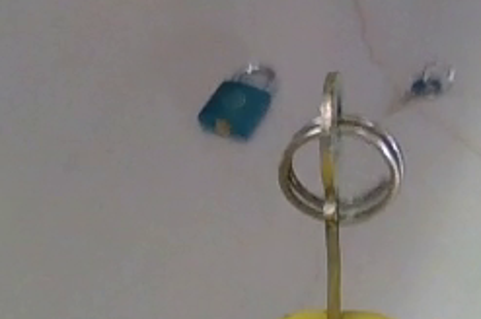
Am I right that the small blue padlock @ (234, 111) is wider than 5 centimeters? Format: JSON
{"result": false}
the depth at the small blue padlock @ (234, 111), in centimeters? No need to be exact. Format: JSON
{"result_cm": 34}
